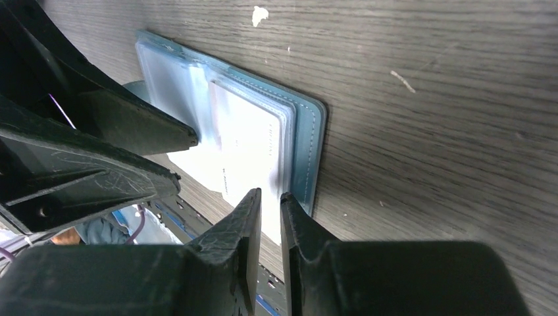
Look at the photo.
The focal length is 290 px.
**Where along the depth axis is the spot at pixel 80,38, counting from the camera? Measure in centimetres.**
30.9 cm

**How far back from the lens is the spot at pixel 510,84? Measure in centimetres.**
6.9 cm

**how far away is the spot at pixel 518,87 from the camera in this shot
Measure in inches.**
2.7 in

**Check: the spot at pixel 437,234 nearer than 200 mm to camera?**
yes

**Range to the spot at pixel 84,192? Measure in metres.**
0.152 m

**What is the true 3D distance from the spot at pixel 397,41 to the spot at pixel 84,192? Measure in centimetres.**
16.4 cm

